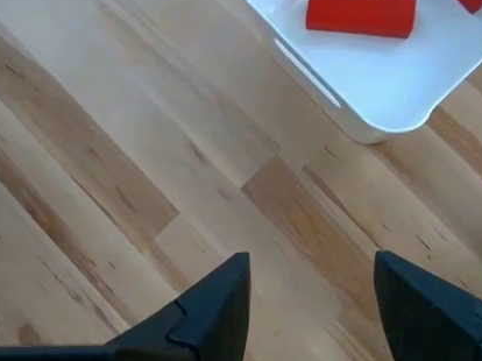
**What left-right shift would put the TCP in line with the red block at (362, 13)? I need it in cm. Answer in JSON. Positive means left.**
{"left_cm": -4.8}

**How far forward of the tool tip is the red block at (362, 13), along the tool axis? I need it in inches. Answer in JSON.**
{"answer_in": 8.0}

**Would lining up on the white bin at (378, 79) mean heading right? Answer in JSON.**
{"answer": true}

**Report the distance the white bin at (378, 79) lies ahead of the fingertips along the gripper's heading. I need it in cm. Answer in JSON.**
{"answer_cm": 20.2}

